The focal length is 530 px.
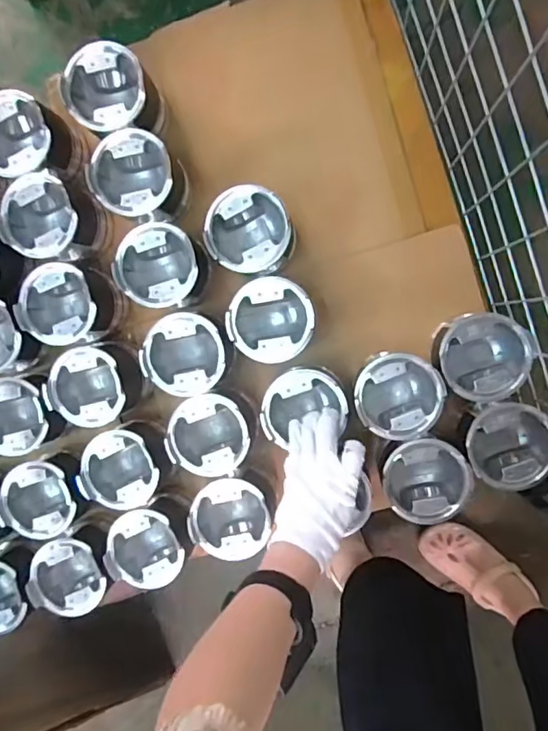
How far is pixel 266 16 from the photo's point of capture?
0.678m

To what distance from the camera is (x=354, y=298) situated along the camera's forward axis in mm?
695

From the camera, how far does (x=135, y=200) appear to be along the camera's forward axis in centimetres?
61.7

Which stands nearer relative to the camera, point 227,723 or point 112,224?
point 227,723

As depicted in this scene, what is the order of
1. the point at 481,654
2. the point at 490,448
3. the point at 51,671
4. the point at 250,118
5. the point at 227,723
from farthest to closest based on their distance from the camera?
1. the point at 51,671
2. the point at 481,654
3. the point at 250,118
4. the point at 490,448
5. the point at 227,723

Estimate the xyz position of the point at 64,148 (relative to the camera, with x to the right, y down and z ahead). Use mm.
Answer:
(-266, -276, 670)

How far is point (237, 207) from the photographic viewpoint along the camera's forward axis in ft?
2.000

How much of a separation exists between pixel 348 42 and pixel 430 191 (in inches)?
8.40

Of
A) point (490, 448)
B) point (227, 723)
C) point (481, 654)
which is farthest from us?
point (481, 654)

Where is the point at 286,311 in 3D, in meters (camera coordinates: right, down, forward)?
(0.015, -0.067, 0.653)

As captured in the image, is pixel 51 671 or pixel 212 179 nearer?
pixel 212 179

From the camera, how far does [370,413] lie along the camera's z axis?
638 mm

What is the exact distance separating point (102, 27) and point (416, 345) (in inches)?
33.44

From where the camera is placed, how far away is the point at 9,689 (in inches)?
45.60

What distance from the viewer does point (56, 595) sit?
0.692 metres

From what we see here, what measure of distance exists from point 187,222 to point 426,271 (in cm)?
32.2

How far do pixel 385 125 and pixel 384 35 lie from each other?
0.109 meters

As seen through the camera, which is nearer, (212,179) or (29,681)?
(212,179)

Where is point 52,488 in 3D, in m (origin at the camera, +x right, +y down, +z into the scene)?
(-0.303, 0.168, 0.722)

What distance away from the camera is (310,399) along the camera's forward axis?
66.9 cm

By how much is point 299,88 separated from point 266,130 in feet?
0.220

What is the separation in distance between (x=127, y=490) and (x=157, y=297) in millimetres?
242

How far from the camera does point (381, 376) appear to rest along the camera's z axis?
60.5 centimetres
